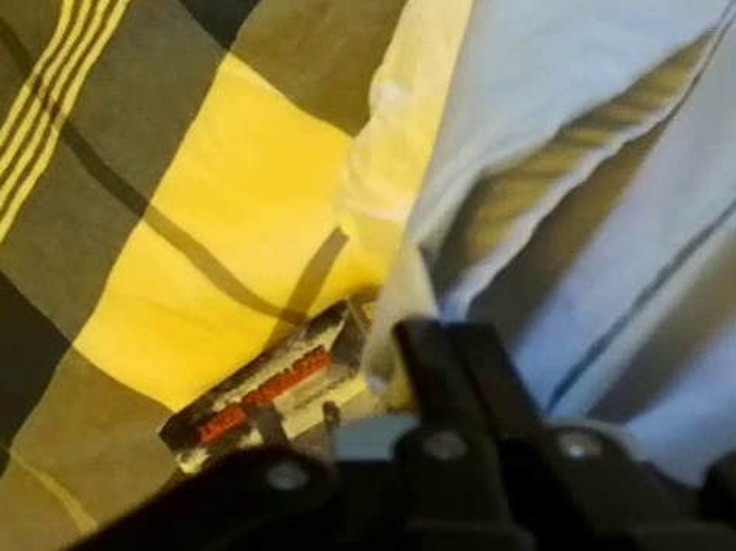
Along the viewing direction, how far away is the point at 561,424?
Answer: approx. 137 mm
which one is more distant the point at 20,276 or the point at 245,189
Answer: the point at 20,276
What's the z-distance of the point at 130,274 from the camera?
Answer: approx. 477 mm
